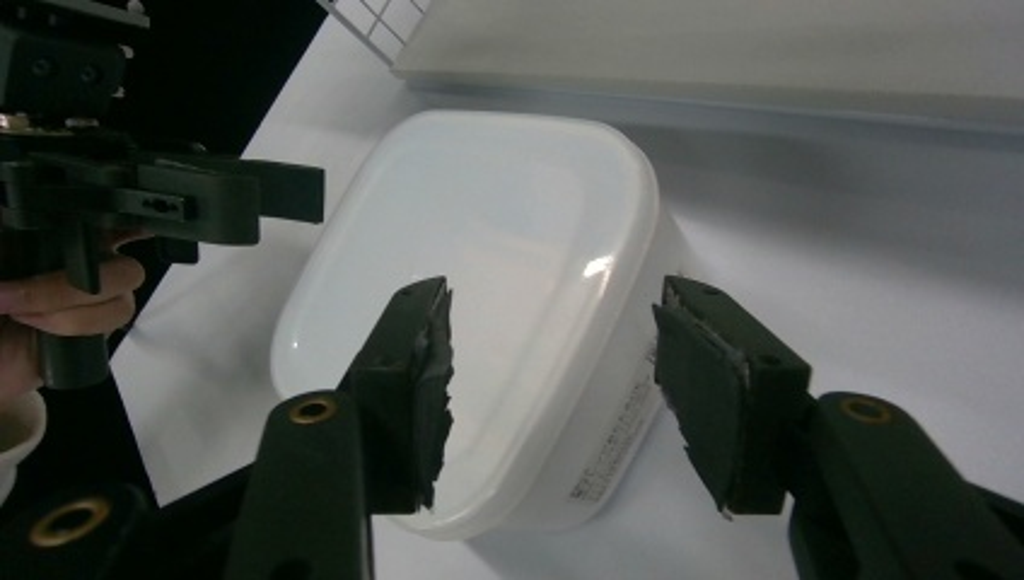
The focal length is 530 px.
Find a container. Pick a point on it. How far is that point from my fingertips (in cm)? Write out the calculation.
Where the fingertips would meet: pixel (552, 320), depth ~ 11.2 cm
Container: pixel (508, 276), depth ~ 13.5 cm
Forward = object depth - fingertip depth = 13.5 - 11.2 = 2.3 cm
Right of the fingertips ~ -1.0 cm
Down from the fingertips ~ -1.0 cm
Straight-line distance = sqrt(forward**2 + right**2 + down**2) = sqrt(2.3**2 + (-1.0)**2 + (-1.0)**2) = 2.7 cm
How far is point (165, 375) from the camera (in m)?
0.382
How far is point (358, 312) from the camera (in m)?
0.167
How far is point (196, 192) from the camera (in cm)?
17.2
